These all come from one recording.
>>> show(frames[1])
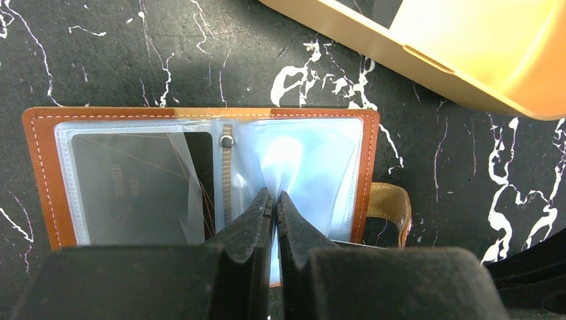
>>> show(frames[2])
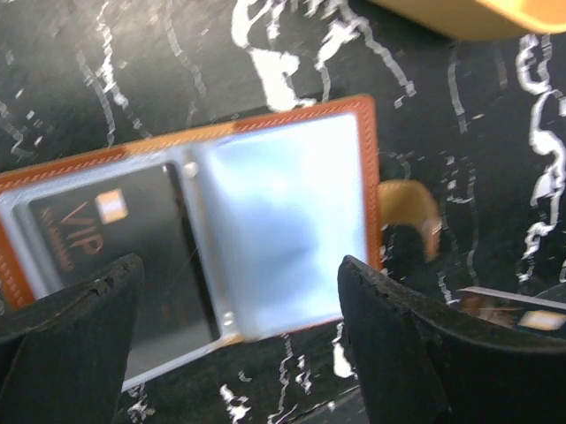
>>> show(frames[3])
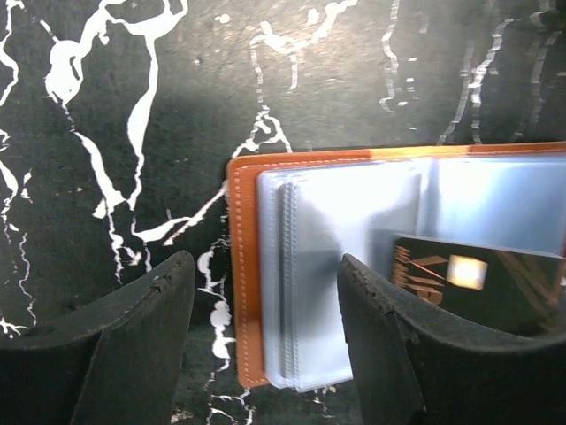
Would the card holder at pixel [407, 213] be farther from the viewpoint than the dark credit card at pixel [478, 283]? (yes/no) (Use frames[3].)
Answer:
Yes.
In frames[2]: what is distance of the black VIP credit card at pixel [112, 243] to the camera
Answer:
Relative to the camera, the black VIP credit card at pixel [112, 243] sits at a depth of 138 mm.
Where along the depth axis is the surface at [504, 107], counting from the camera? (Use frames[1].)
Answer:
The distance from the camera to the surface at [504, 107] comes out to 122 mm.
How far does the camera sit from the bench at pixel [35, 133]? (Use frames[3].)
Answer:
The range from the camera to the bench at pixel [35, 133] is 130 mm.
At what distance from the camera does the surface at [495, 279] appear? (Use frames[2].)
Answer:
The image puts the surface at [495, 279] at a depth of 248 mm.
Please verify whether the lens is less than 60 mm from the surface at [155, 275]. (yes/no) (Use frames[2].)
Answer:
No.
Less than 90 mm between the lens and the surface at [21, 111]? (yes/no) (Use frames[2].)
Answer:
No.
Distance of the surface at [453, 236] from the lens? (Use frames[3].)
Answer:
The camera sees the surface at [453, 236] at a depth of 163 mm.
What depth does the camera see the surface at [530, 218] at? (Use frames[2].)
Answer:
The depth of the surface at [530, 218] is 243 mm.
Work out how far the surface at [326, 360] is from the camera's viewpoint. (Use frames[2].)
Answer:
The camera sees the surface at [326, 360] at a depth of 216 mm.
